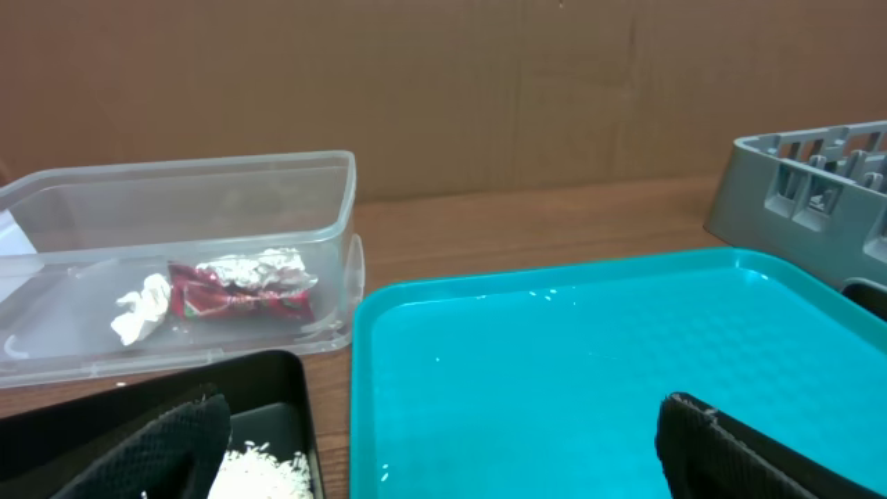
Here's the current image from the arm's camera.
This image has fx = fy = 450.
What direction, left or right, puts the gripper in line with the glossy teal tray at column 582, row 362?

Right.

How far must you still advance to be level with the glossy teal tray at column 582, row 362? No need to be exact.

198 millimeters.

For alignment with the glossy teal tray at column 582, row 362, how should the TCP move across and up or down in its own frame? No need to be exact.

105 millimeters to the right and 153 millimeters down.

